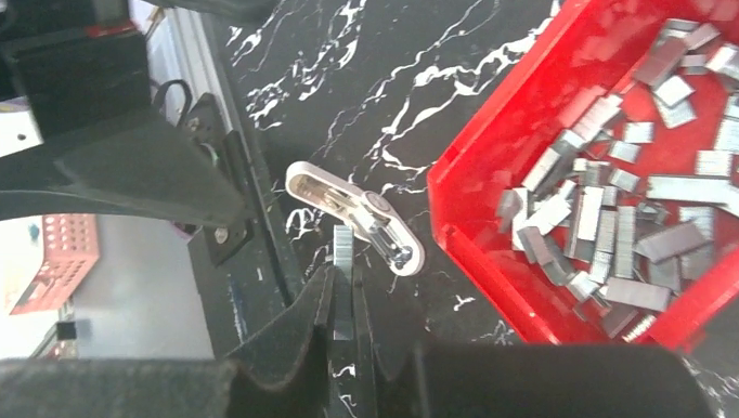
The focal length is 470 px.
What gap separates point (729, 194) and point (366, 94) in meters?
0.25

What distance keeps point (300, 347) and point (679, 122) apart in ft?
0.76

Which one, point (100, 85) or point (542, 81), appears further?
point (542, 81)

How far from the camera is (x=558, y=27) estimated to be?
200mm

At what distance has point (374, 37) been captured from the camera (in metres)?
0.38

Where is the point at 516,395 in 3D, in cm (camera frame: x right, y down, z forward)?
(1.1, 1.4, 3.5)

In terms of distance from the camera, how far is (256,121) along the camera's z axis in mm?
474

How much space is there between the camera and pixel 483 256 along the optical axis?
25.4cm

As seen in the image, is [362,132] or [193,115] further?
[193,115]

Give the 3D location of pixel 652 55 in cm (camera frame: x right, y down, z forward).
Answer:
(14.2, -7.7, 23.7)

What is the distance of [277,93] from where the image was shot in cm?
45.5

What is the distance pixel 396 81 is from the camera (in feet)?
1.17

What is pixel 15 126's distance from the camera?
381 mm

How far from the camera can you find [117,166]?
186 millimetres

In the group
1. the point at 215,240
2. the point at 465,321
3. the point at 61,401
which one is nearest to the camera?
the point at 61,401

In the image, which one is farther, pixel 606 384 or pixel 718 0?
pixel 718 0

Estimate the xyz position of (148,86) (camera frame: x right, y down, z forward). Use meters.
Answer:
(-0.099, -0.055, 0.204)

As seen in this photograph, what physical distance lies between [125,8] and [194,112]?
0.40 meters

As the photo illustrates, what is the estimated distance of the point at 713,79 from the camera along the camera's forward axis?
0.23 meters

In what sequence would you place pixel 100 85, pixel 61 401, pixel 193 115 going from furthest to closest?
pixel 193 115 → pixel 100 85 → pixel 61 401

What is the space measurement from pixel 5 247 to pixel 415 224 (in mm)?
791

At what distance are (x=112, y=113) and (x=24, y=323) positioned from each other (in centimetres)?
90.7

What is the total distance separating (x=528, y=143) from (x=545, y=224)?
4.6 centimetres
